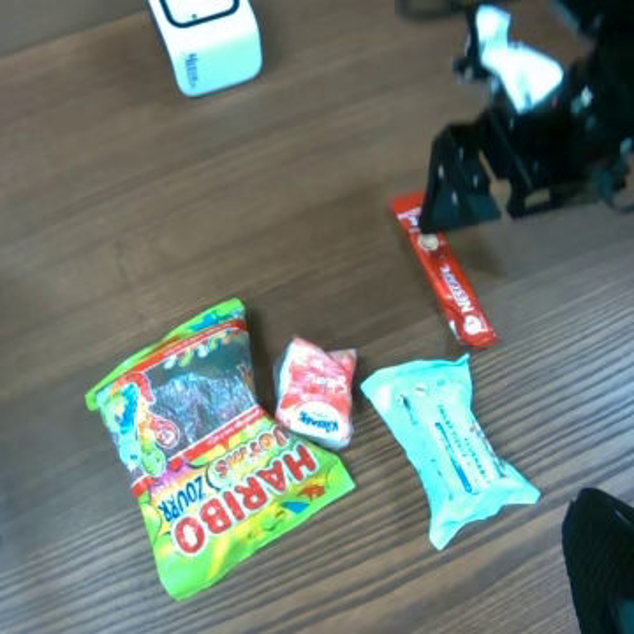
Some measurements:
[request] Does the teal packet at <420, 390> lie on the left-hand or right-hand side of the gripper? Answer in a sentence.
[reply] To reach the teal packet, the hand has to go right.
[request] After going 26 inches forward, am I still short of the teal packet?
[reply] No
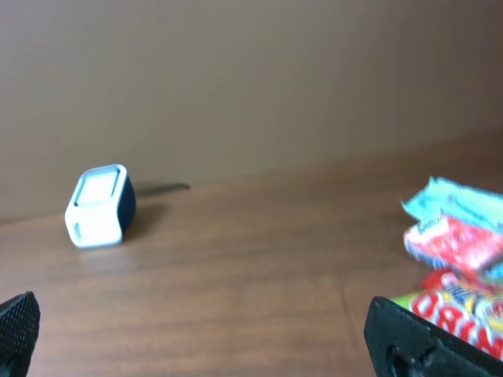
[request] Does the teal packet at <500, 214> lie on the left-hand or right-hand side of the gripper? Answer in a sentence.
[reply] To reach the teal packet at <500, 214>, the hand has to go right.
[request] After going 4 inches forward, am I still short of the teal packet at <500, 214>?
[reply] Yes
